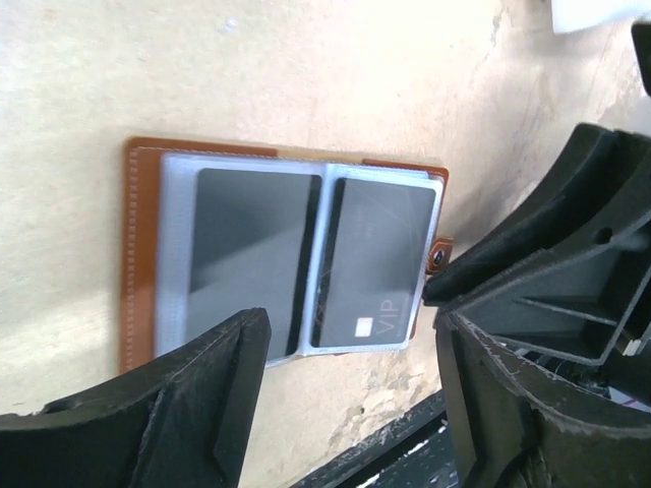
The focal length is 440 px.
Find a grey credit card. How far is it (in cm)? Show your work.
Pixel: (381, 210)
Edges: (359, 345), (387, 183)
Apparent size = √((387 - 359)² + (345 - 183)²) = 164 px
Real size ≈ 8.5 cm
Distance from the camera = focal length × real size / apparent size = 440 × 8.5 / 164 = 22.8 cm
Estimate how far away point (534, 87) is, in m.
0.277
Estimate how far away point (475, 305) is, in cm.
19.7
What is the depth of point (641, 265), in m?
0.191
